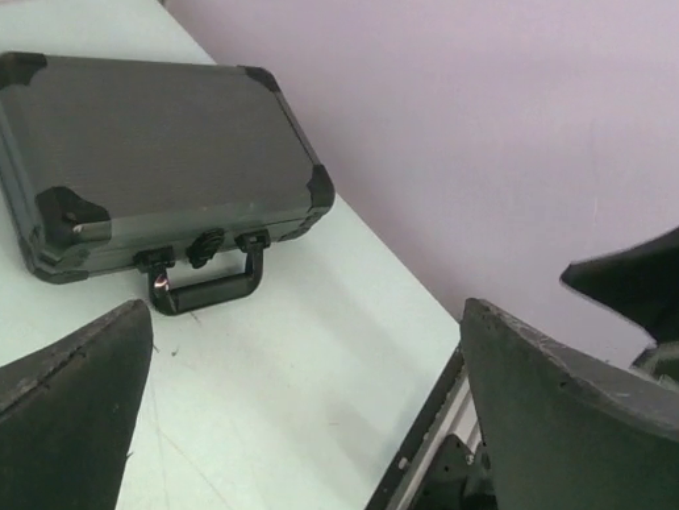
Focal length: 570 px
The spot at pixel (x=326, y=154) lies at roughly 86 cm from the camera.
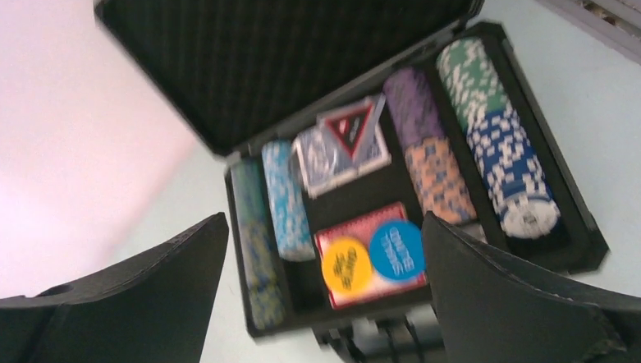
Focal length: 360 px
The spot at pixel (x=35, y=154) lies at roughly 46 cm from the camera.
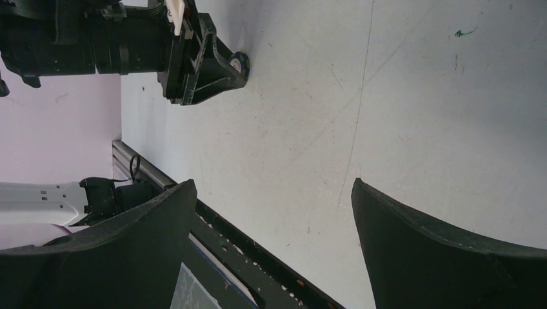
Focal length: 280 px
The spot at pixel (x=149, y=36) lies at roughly 24 cm from the camera.
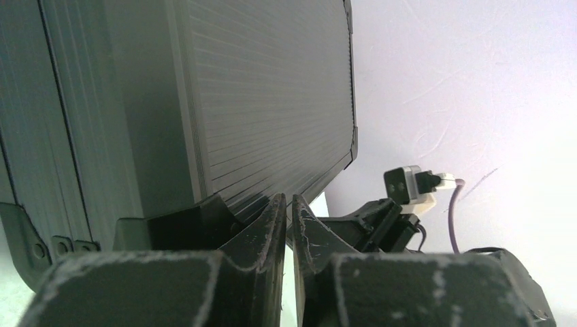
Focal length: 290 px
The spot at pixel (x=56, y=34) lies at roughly 8 cm from the camera.
